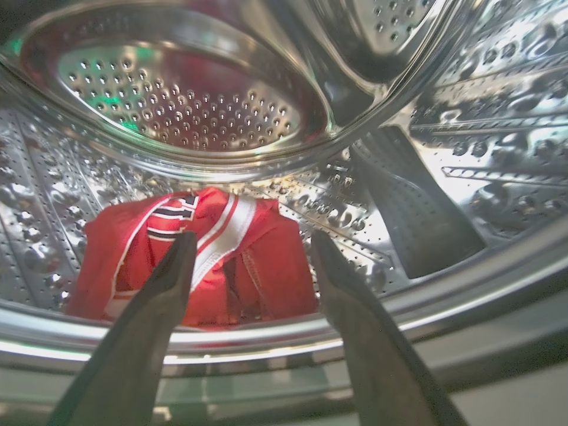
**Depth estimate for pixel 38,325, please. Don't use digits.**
six inches

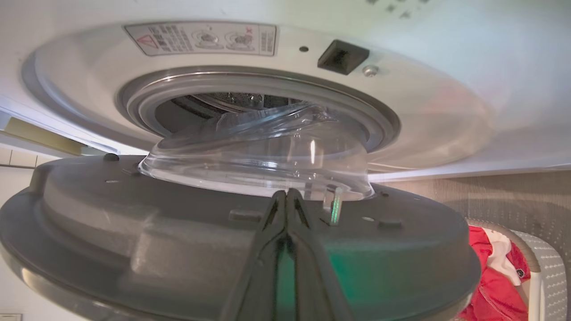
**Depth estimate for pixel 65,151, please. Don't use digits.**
seventeen inches

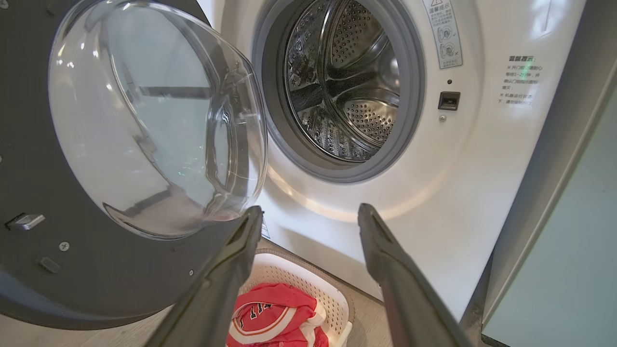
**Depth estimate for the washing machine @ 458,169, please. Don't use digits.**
twelve inches

